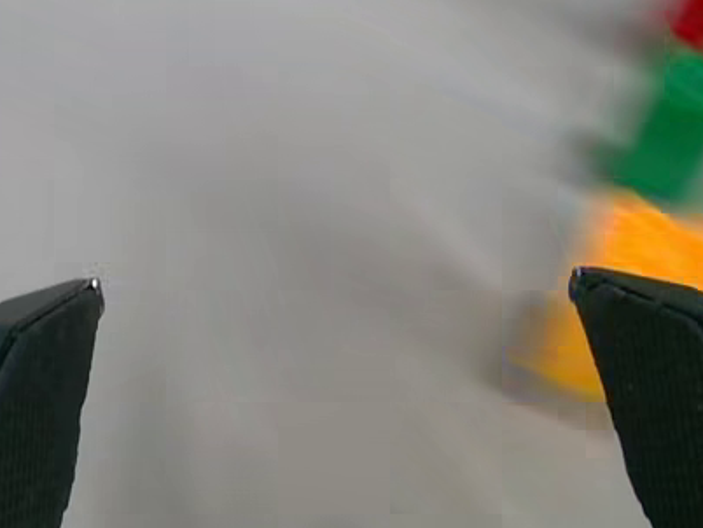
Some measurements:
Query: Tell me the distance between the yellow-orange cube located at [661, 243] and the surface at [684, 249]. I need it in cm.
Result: 0.5cm.
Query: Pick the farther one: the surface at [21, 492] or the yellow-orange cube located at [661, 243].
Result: The yellow-orange cube located at [661, 243].
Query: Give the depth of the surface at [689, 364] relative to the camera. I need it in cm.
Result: 7.9cm.
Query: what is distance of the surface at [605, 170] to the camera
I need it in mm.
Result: 238mm.
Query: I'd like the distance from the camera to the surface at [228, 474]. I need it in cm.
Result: 15.3cm.
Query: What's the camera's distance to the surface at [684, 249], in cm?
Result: 16.6cm.
